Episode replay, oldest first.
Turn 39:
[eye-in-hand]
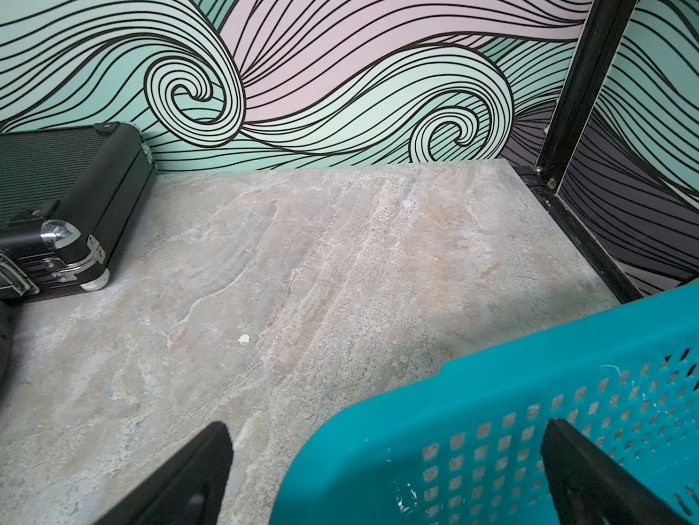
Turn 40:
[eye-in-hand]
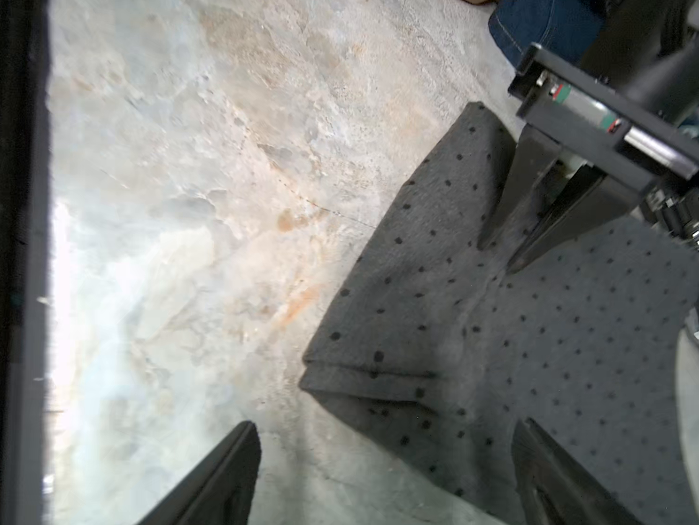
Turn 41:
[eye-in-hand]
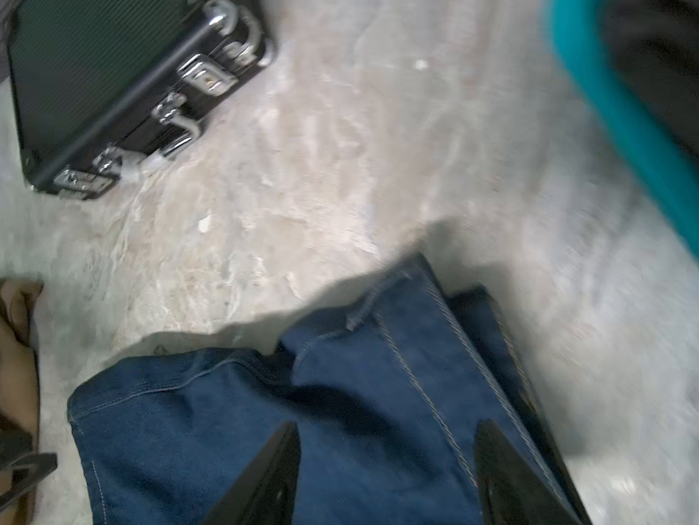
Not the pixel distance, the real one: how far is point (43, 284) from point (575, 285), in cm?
roughly 61.1 centimeters

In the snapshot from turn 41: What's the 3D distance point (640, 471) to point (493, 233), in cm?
roughly 15.1 centimeters

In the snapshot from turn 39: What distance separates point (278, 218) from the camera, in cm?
roughly 35.4 centimeters

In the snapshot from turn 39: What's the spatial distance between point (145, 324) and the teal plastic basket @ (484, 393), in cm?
roughly 25.6 centimeters

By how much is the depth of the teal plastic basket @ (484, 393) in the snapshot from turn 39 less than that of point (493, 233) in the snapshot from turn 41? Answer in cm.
9.7 centimeters

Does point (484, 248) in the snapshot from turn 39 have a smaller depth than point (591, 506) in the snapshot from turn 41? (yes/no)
no

